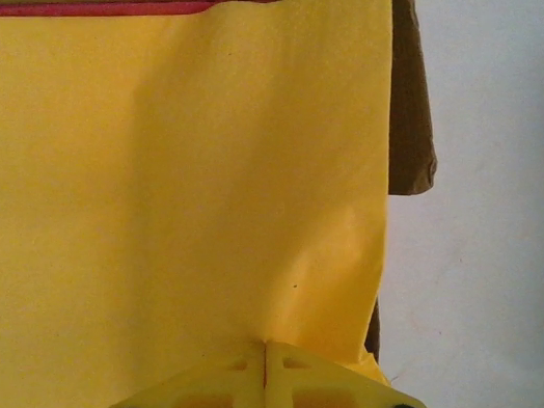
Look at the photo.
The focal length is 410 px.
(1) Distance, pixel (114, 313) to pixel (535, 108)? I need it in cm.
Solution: 22.6
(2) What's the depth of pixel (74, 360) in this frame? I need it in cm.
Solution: 12.3
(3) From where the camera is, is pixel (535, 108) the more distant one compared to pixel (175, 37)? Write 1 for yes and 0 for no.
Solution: 1
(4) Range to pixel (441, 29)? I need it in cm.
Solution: 19.2
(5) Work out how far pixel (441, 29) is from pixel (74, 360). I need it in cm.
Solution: 20.3
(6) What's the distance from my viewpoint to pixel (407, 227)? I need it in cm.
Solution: 19.3
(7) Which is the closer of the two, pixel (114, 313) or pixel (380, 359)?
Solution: pixel (114, 313)
